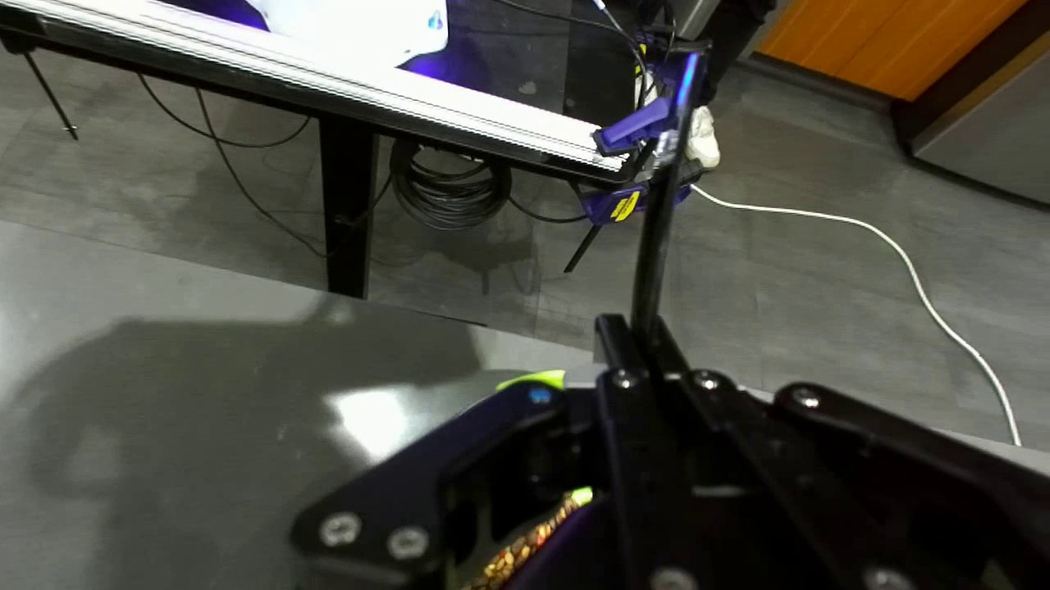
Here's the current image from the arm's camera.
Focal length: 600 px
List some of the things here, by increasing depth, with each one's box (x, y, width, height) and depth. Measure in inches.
- purple clamp: [593, 97, 84, 60]; 20.3 in
- purple clamp: [581, 183, 110, 43]; 24.9 in
- coiled black cable: [390, 139, 197, 92]; 29.7 in
- wooden cabinet: [758, 0, 267, 100]; 81.5 in

